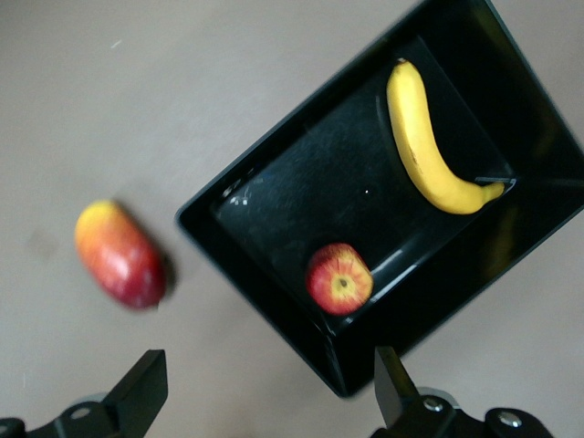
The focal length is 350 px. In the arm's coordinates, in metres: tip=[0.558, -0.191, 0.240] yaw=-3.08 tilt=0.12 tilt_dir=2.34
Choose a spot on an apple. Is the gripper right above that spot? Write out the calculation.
Apple: pixel (339, 278)
Going straight down, the gripper lands at: (269, 240)
Gap right in the picture ≈ 0.068 m
Gap up in the picture ≈ -0.028 m
Picture right, in the arm's axes = (cos(yaw), sin(yaw)) = (cos(-3.08), sin(-3.08)) = (-0.998, -0.062)
Picture up, in the arm's axes = (-sin(yaw), cos(yaw)) = (0.062, -0.998)
Move = gap right × picture right + gap up × picture up = 0.068 × (-0.998, -0.062) + (-0.028) × (0.062, -0.998) = (-0.070, 0.024) m
New position = tip + move = (0.558, -0.191) + (-0.070, 0.024) = (0.488, -0.167) m
Distance to move = √((-0.070)² + 0.024²) = 0.074 m
Lined up (within 0.02 m)? 0.074 ≥ 0.02, so no
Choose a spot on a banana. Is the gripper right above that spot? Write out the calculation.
Banana: pixel (451, 193)
Going straight down, the gripper lands at: (269, 240)
Gap right in the picture ≈ 0.198 m
Gap up in the picture ≈ 0.050 m
Picture right, in the arm's axes = (cos(yaw), sin(yaw)) = (cos(-3.08), sin(-3.08)) = (-0.998, -0.062)
Picture up, in the arm's axes = (-sin(yaw), cos(yaw)) = (0.062, -0.998)
Move = gap right × picture right + gap up × picture up = 0.198 × (-0.998, -0.062) + 0.050 × (0.062, -0.998) = (-0.195, -0.062) m
New position = tip + move = (0.558, -0.191) + (-0.195, -0.062) = (0.363, -0.253) m
Distance to move = √((-0.195)² + (-0.062)²) = 0.205 m
Lined up (within 0.02 m)? 0.205 ≥ 0.02, so no
